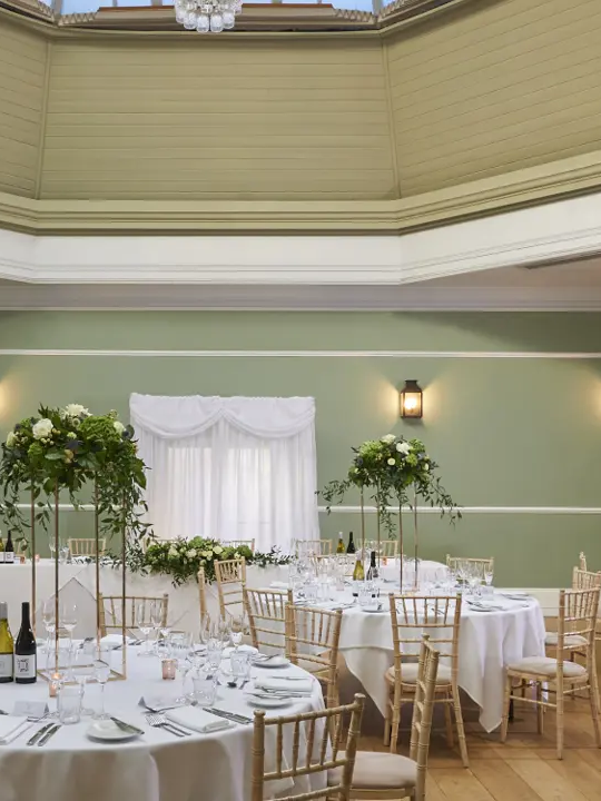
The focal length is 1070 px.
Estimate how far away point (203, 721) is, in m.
3.69
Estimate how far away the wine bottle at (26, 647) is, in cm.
429.9
